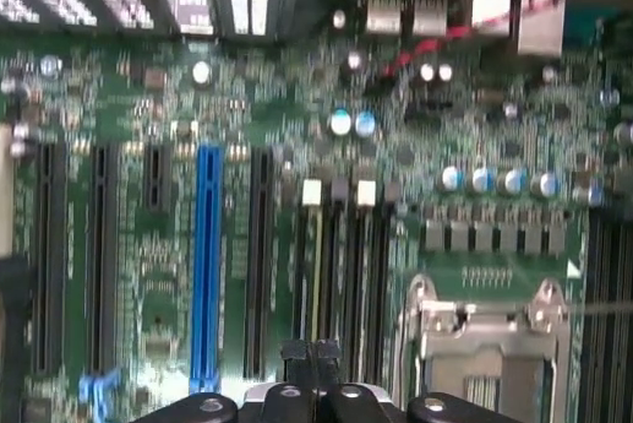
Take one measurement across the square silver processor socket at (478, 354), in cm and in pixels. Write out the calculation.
Actual size ≈ 7.6 cm
Edge pixels: (394, 352), (568, 357)
Apparent size = √((568 − 394)² + (357 − 352)²) = 174 px
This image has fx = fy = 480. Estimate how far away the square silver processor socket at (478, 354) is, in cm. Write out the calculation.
Distance = focal length × actual size / apparent size = 480 × 7.6 / 174 = 21.0 cm
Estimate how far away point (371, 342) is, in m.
0.198
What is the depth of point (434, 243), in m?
0.195
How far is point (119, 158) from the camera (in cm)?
19.0
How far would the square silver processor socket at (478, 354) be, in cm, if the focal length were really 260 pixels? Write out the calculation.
Distance = focal length × actual size / apparent size = 260 × 7.6 / 174 = 11.4 cm
